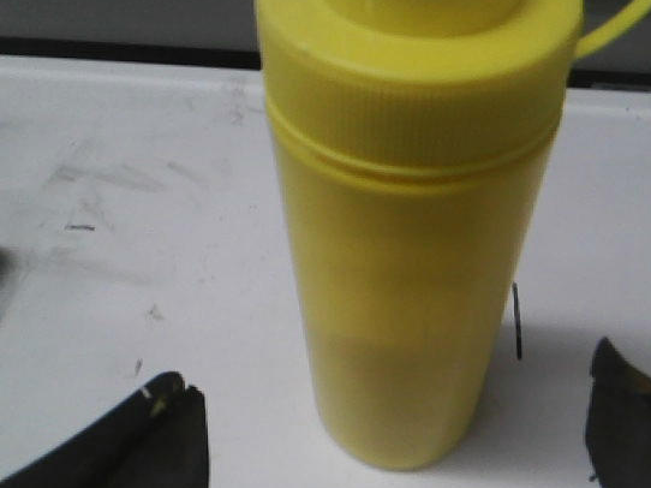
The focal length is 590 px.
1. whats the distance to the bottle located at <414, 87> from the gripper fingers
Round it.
6 centimeters
